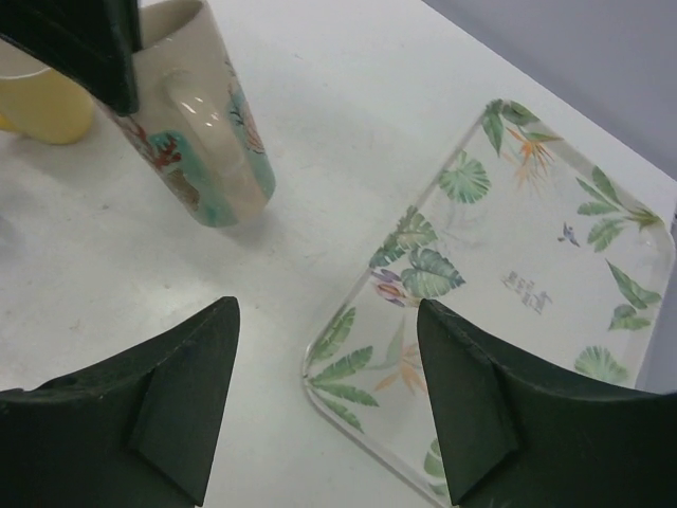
if the hand moves 20 centimetres straight ahead, does it still fall short of the mug at (227, 159)
(Y/N) Answer: N
Is it a move to the right to line the TCP up with the mug at (227, 159)? (Y/N) Answer: N
